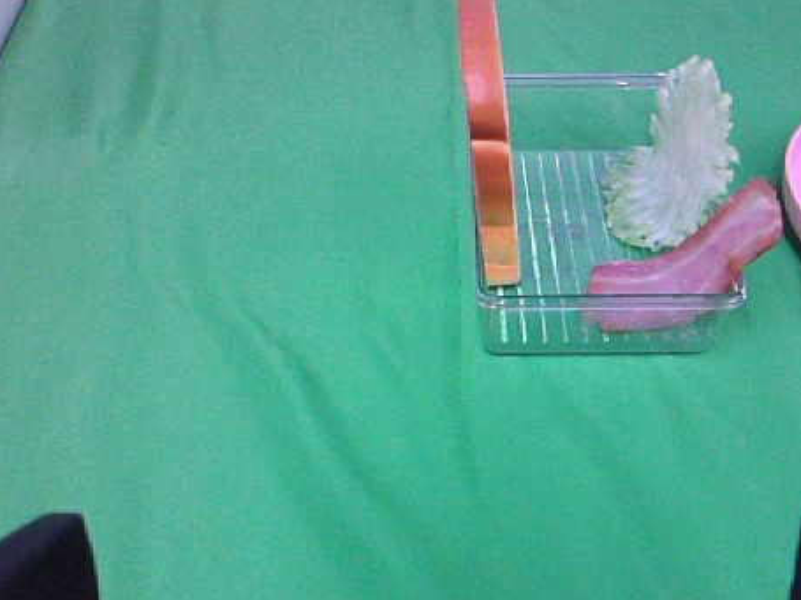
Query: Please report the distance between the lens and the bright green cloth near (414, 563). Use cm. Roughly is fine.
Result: 38
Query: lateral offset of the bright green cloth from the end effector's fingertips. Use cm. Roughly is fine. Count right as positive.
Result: -1
